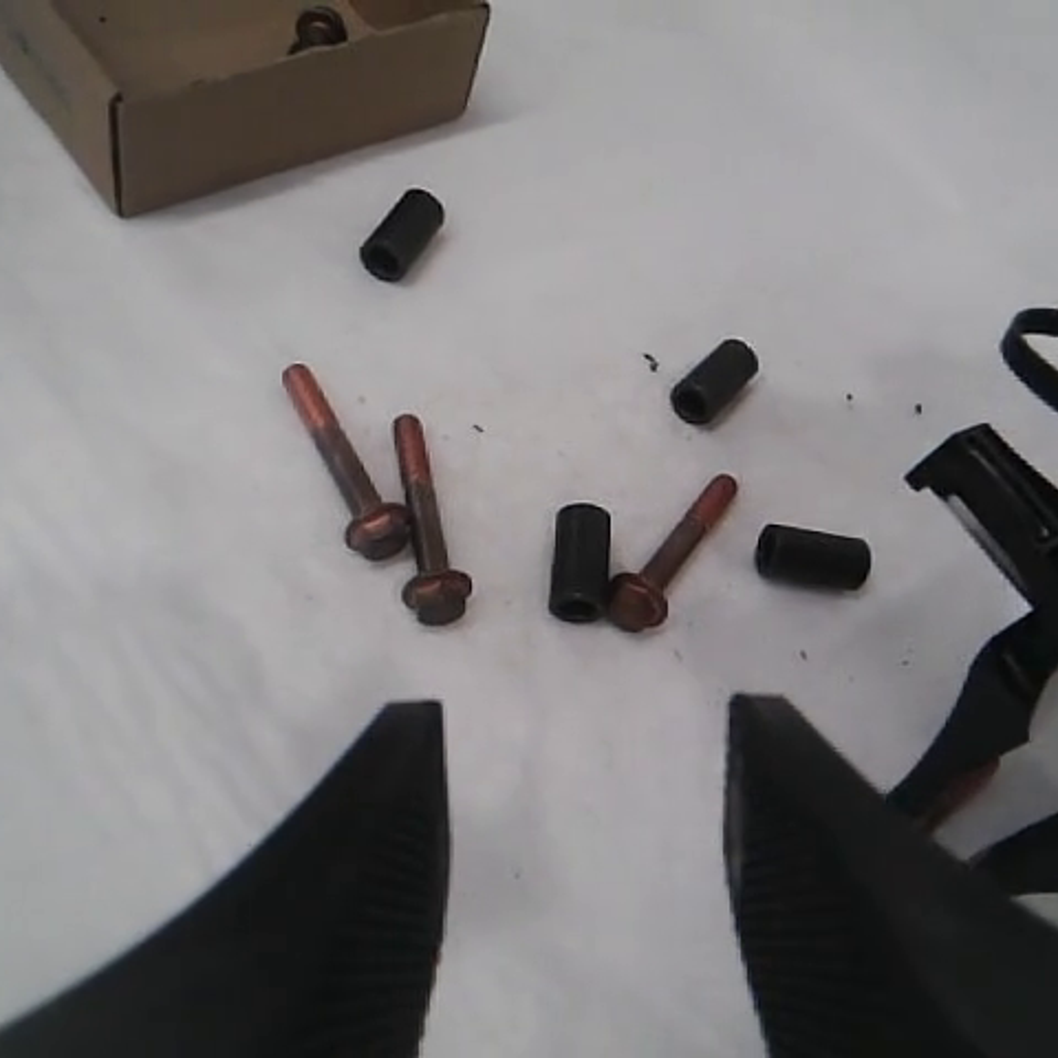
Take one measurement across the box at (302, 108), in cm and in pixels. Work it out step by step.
Physical size ≈ 15.6 cm
Edge pixels: (34, 108), (463, 108)
Size in pixels = 463 - 34 = 429 px
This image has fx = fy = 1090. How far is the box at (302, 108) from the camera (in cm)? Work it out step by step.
Depth = focal length * physical size / size in pixels = 1090 * 15.6 / 429 = 39.6 cm
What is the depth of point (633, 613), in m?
0.325
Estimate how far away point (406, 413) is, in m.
0.355
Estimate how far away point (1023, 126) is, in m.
0.573
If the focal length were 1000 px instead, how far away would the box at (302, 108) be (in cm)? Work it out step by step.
Depth = focal length * physical size / size in pixels = 1000 * 15.6 / 429 = 36.4 cm
